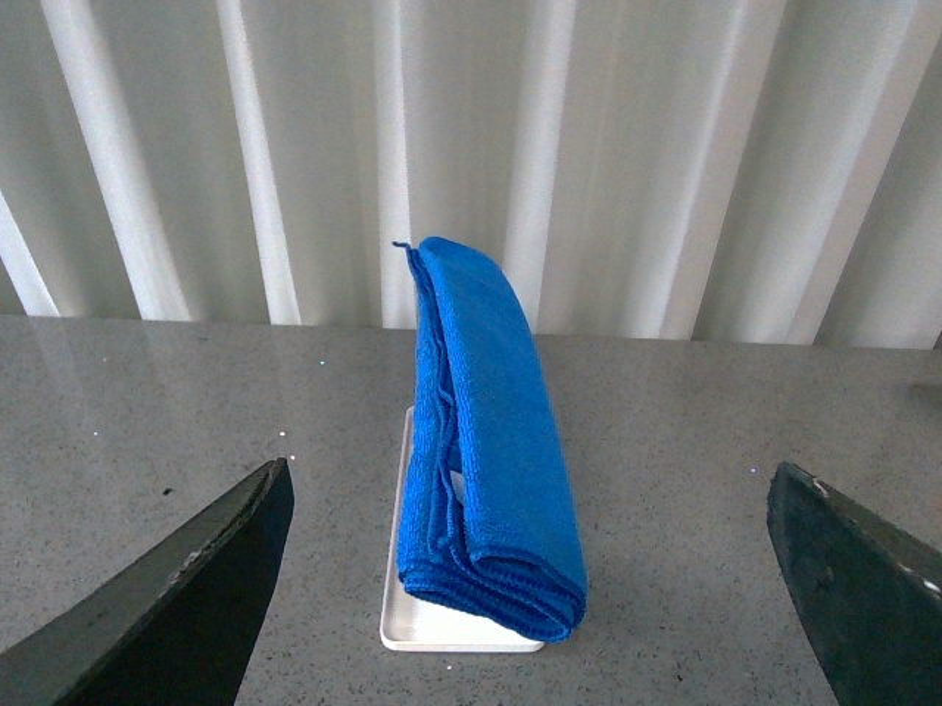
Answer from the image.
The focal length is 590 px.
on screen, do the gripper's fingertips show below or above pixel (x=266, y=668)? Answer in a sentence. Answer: In the 2D image, the gripper's fingertips are above pixel (x=266, y=668).
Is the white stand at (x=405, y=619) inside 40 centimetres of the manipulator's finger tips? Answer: Yep
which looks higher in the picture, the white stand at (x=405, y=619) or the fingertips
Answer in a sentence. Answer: The fingertips are higher in the picture.
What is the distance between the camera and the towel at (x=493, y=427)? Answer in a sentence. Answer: The depth is 33.1 centimetres.
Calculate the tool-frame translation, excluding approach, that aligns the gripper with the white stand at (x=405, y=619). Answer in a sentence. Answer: It's 5.1 centimetres to the left and 26.7 centimetres down in the gripper's frame.
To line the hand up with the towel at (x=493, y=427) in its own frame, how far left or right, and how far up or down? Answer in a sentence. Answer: In the gripper's own frame, pointing the fingers straight at the towel at (x=493, y=427) calls for a shift of 0.5 centimetres to the right and 12.8 centimetres down.
